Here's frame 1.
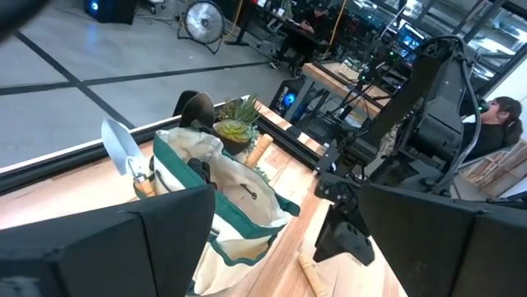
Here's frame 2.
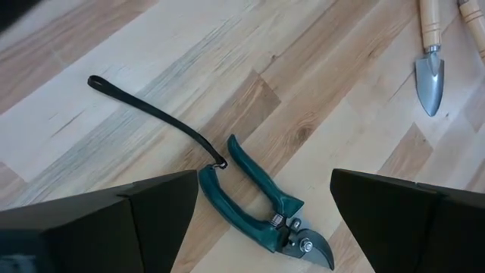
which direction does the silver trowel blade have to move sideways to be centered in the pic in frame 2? left
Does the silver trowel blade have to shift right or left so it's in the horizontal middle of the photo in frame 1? right
